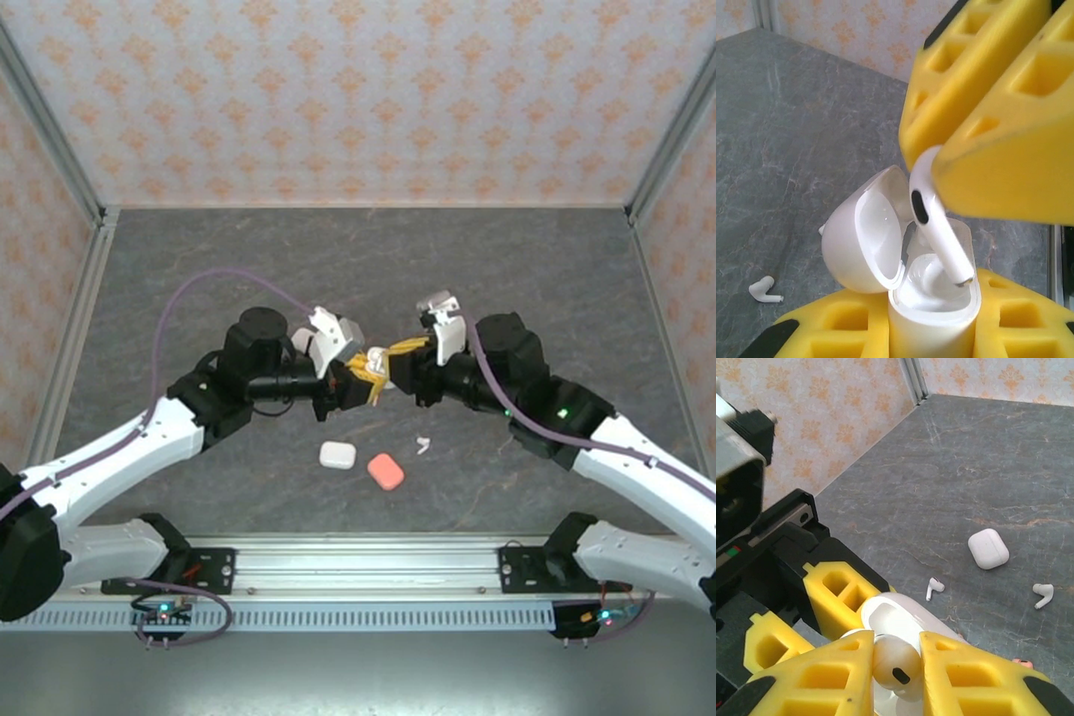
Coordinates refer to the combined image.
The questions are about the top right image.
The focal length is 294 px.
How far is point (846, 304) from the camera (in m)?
0.068
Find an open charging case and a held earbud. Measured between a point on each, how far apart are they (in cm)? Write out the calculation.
Open charging case: pixel (934, 317), depth: about 5.9 cm
Held earbud: pixel (931, 213), depth: about 6.4 cm
Gap in the image plane: about 2.1 cm
Depth gap = 6.4 - 5.9 = 0.5 cm
Distance = sqrt(gap in the image plane^2 + depth gap^2) = sqrt(2.1^2 + 0.5^2) = 2.2 cm
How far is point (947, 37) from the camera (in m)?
0.082
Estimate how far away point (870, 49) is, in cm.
68.3
